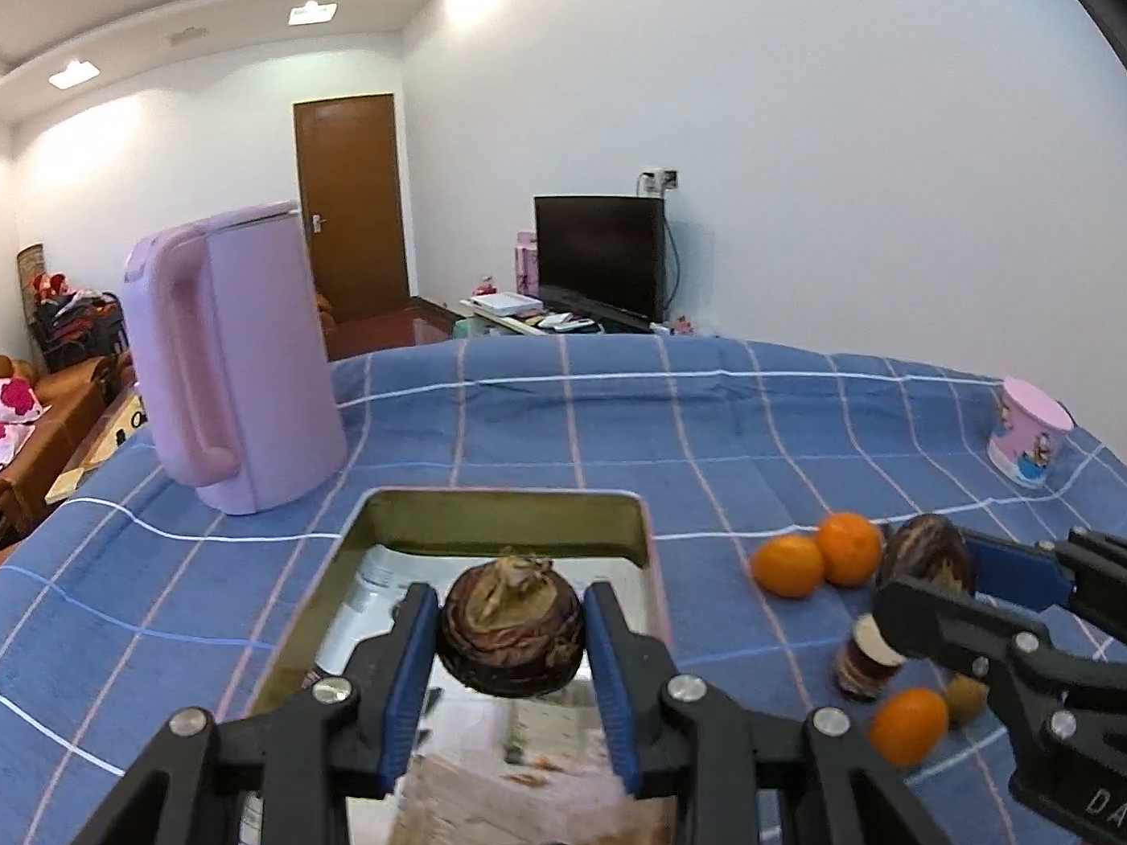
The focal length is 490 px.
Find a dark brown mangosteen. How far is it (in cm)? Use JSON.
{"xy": [512, 633], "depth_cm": 10.7}
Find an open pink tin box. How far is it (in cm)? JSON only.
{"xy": [647, 556], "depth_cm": 21.7}
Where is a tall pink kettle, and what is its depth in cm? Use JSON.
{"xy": [232, 365], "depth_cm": 27.9}
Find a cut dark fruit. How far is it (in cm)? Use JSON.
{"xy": [865, 658], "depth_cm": 16.4}
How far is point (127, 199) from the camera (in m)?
2.57
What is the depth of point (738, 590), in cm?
24.4
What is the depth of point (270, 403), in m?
0.31
